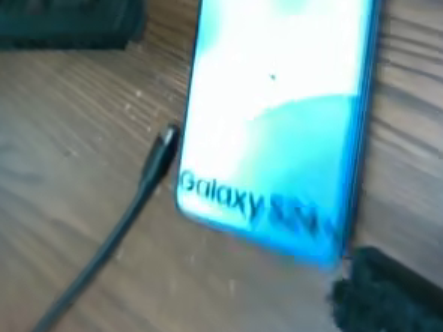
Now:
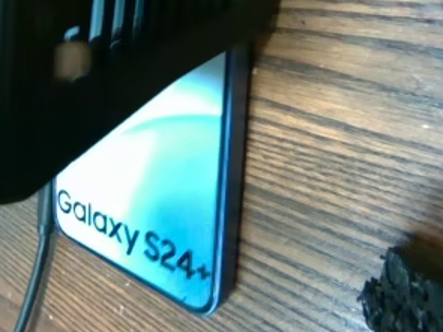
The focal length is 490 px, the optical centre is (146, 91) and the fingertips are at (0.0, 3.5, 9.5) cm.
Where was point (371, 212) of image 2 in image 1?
[440, 223]
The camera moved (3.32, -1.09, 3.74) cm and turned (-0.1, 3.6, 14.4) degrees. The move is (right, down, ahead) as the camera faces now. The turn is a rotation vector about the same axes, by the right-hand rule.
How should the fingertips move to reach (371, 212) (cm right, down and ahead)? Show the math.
In image 1: (440, 223)
Lens distortion: small
With the camera's turn undone = (440, 223) rotated by (0.1, -3.6, -14.4) degrees = (422, 147)
Disparity in y = 147 - 212 = -65 px
Pixels from centre = 147 - 91 = 56 px
Depth = (focal length × move down - pixels from centre × move ahead) / disparity = (490 × (-1.09) - 56 × 3.74) / (-65) = (-534.1 - 209.44) / (-65) = -743.54 / (-65) = 11.4 cm
Right of the camera = (x - centre x) × depth / focal length = (371 - 146) × 11.4 / 490 = 5.2 cm
Down from the camera = (y - centre y) × depth / focal length = (212 - 91) × 11.4 / 490 = 2.8 cm
Offset = (right, down, depth) - fingertips = (5.2, 2.8, 11.4) - (0.0, 3.5, 9.5) = (5.2, -0.7, 1.9) cm
Between the fingers? no
